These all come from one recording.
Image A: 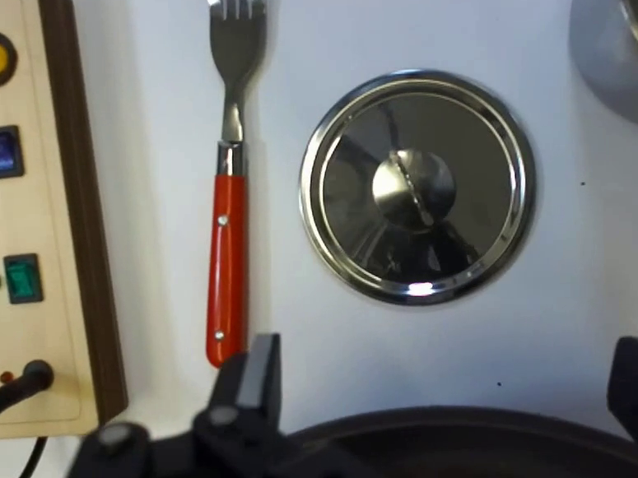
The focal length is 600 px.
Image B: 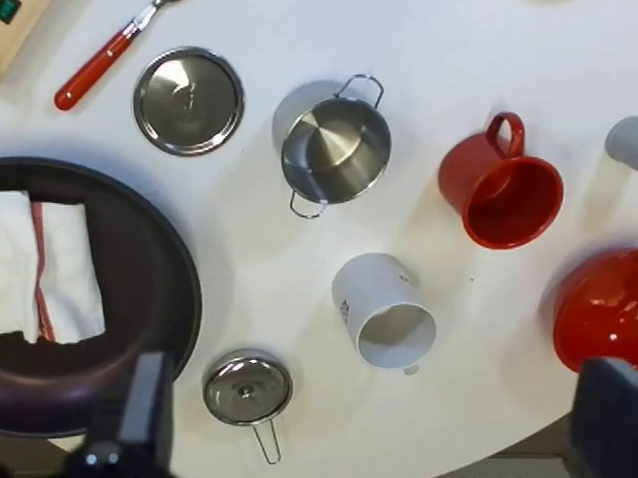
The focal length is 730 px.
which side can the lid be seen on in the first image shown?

right

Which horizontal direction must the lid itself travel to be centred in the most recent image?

right

